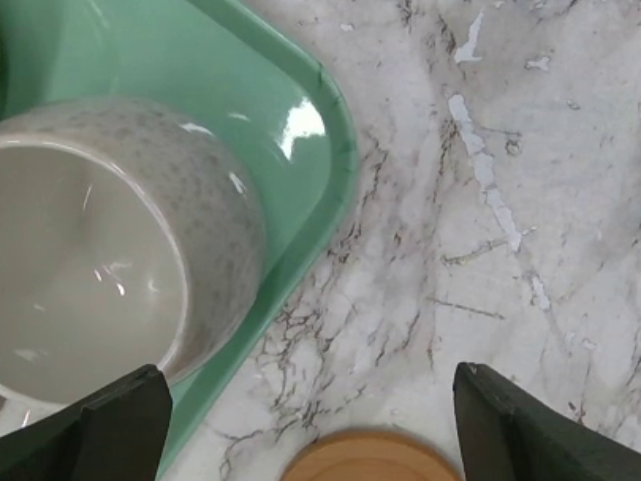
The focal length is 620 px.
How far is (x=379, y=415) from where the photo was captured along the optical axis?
0.856ft

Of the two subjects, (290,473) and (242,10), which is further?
(290,473)

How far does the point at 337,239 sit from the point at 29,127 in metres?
0.12

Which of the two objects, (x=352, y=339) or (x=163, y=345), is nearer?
(x=163, y=345)

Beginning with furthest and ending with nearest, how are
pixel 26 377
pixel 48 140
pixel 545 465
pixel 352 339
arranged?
pixel 352 339 > pixel 26 377 > pixel 48 140 > pixel 545 465

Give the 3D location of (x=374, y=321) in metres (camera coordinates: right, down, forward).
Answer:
(0.022, 0.034, 0.253)

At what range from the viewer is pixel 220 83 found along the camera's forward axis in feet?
0.78

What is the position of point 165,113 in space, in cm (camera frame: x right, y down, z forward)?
(-4.7, -3.8, 19.2)

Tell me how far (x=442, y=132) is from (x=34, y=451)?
184mm

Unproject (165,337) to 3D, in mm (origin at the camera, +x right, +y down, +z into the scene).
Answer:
(-53, 34, 213)

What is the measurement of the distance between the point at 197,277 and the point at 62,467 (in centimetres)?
7.8

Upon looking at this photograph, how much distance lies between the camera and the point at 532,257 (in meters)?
0.24

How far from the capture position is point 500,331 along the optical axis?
9.74 inches

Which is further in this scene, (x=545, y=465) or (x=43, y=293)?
(x=43, y=293)

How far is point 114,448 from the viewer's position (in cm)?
11.1

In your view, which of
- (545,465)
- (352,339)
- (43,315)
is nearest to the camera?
(545,465)

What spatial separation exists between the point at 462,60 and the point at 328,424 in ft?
0.51

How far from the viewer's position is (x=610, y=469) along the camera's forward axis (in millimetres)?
78

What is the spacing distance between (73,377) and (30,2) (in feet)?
0.46

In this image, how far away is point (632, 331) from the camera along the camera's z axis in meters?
0.24

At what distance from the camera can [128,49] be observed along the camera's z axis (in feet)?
0.78

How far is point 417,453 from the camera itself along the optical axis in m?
0.26
